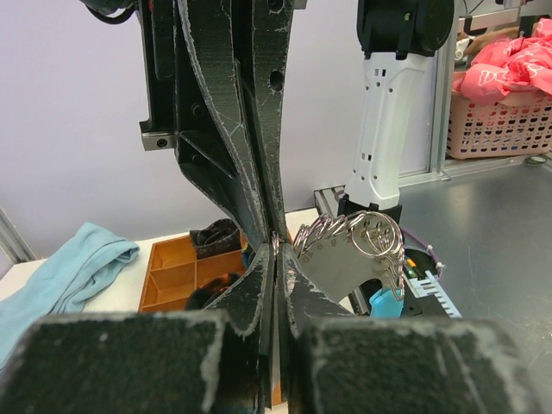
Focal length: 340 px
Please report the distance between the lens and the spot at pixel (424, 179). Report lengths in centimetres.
79.0 cm
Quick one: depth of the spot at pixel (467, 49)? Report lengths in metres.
0.931 m
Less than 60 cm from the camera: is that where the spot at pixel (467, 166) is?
Nope
